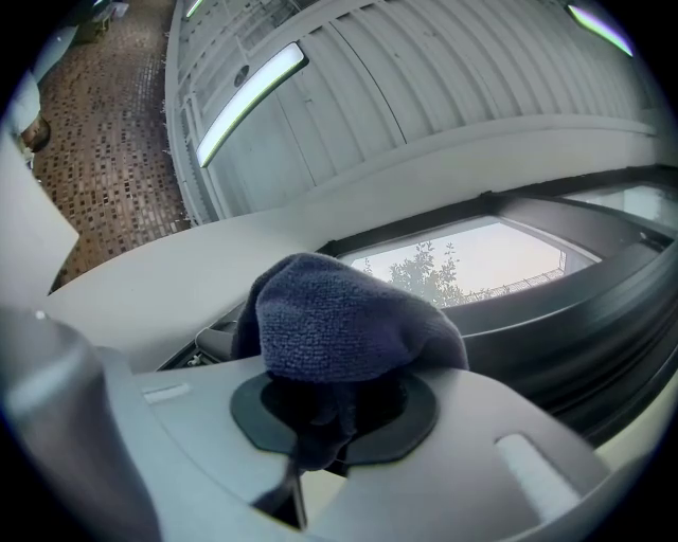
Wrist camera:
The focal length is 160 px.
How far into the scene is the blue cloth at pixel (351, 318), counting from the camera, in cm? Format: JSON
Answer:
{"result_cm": 6.5}
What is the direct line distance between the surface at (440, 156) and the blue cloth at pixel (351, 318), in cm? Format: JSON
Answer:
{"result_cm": 97.8}
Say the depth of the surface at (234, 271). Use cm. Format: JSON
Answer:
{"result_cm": 47.6}
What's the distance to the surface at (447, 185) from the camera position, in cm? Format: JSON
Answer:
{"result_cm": 68.5}
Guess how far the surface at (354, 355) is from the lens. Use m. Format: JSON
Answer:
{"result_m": 0.060}
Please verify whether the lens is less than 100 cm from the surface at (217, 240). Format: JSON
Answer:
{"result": true}
